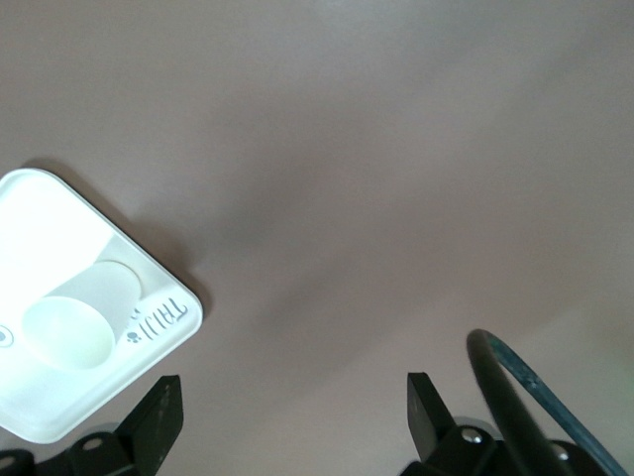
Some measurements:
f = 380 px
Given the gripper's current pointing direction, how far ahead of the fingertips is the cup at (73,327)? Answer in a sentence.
The cup at (73,327) lies ahead of the gripper tips, along the gripper axis, by 15.8 cm.

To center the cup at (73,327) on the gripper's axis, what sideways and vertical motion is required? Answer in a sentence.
The in-plane displacement from the gripper axis to the cup at (73,327) amounts to 19.6 cm left and 3.3 cm down.

